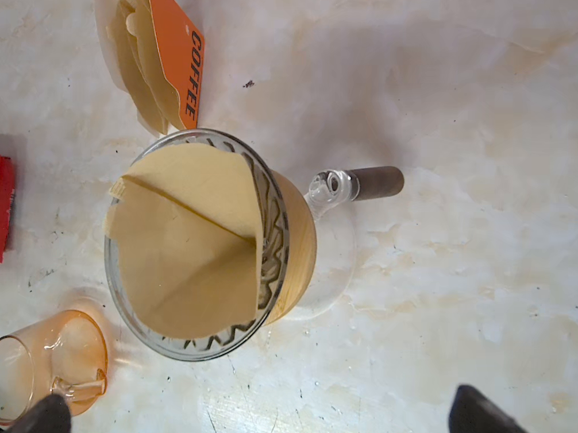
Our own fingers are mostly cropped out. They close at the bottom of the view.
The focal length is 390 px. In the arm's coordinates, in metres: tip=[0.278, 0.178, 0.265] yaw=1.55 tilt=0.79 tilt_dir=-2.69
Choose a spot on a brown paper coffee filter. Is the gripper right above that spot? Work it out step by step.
Brown paper coffee filter: pixel (183, 246)
Spot straight below the gripper: (382, 318)
Gap right in the picture ≈ -0.092 m
Gap up in the picture ≈ 0.049 m
Picture right, in the arm's axes = (cos(yaw), sin(yaw)) = (cos(1.55), sin(1.55)) = (0.021, 1.000)
Picture up, in the arm's axes = (-sin(yaw), cos(yaw)) = (-1.000, 0.021)
Move = gap right * picture right + gap up * picture up = -0.092 * (0.021, 1.000) + 0.049 * (-1.000, 0.021) = (-0.051, -0.091) m
Target = tip + move = (0.278, 0.178) + (-0.051, -0.091) = (0.227, 0.087) m
Length of the move = sqrt((-0.051)^2 + (-0.091)^2) = 0.104 m
Lined up (within 0.02 m)? 0.104 >= 0.02, so no
